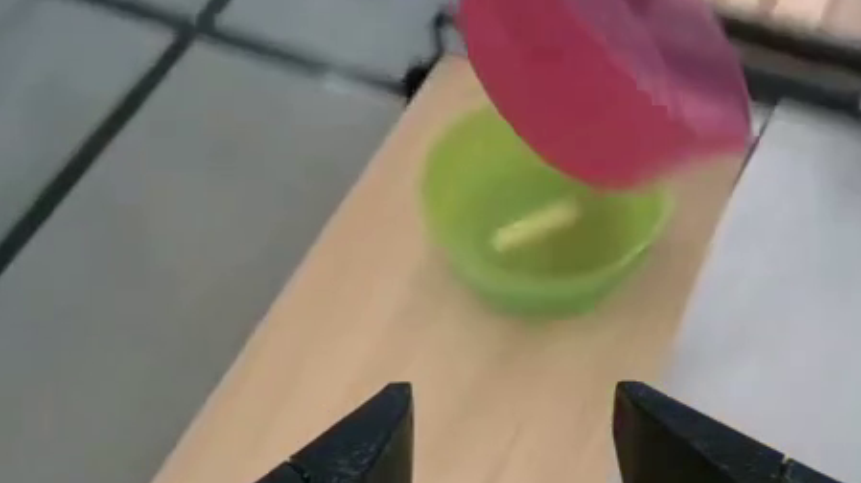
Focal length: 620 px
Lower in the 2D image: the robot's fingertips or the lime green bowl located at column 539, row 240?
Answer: The robot's fingertips.
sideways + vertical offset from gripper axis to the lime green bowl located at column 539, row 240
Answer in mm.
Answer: 33 right; 27 down
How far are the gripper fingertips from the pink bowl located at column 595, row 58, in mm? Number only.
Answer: 144
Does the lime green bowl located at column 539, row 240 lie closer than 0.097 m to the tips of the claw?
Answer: No.
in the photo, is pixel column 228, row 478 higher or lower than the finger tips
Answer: Lower.
